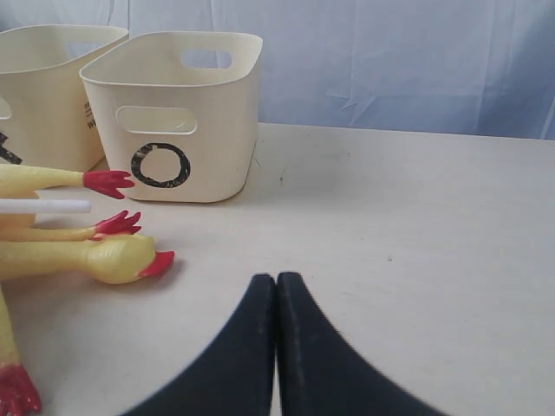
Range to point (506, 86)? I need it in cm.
72.0 centimetres
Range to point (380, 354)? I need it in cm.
32.1 centimetres
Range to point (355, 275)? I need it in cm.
39.3 centimetres
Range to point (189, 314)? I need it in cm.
35.4 centimetres
